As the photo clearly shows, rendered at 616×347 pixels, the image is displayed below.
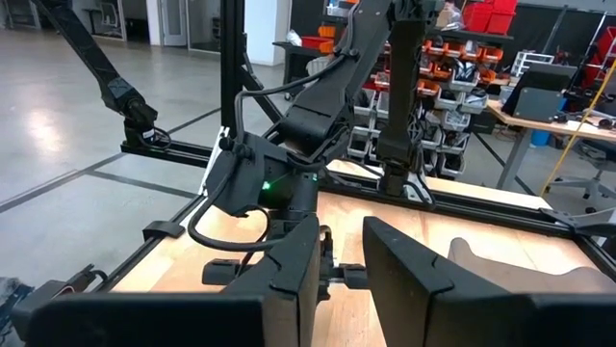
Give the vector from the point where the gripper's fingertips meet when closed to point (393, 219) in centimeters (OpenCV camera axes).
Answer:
(15.4, 6.7, 50.1)

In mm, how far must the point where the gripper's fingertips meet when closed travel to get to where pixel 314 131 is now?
232

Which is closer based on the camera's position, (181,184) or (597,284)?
(597,284)

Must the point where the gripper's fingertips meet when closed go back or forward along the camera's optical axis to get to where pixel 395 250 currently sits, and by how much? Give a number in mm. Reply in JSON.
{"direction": "back", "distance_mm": 32}

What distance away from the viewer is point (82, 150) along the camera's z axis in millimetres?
2612

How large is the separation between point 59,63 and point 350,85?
22.056 feet

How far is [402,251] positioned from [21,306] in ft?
1.285

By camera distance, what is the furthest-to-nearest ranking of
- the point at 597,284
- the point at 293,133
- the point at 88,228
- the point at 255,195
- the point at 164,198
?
the point at 164,198 > the point at 88,228 > the point at 597,284 > the point at 293,133 > the point at 255,195

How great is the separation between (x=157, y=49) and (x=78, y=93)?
2.519 meters

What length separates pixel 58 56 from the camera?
5.311 metres

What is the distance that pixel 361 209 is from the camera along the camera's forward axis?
631 mm

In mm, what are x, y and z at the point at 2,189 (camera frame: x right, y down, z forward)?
(-1995, 90, 2009)

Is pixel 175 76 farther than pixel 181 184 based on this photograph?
Yes

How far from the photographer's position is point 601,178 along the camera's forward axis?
2.877m

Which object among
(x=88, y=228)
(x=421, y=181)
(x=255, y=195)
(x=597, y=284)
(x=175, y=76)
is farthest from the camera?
(x=175, y=76)

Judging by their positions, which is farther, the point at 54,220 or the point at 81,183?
the point at 81,183

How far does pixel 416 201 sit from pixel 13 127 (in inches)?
146.97

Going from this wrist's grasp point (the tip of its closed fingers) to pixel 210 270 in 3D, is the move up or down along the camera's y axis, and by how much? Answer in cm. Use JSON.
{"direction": "down", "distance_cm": 8.8}

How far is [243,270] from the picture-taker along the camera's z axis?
1.193ft

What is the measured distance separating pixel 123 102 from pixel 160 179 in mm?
1844

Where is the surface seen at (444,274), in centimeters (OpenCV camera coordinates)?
(2.8, 2.1, 6.5)

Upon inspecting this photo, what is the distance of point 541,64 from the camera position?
5.869 ft

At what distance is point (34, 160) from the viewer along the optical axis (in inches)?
93.61

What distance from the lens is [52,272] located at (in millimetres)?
1464

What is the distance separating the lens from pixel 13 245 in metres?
1.592

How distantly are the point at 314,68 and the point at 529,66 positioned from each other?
4.930 feet

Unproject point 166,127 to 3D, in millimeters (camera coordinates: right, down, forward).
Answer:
(-1416, -476, 3092)
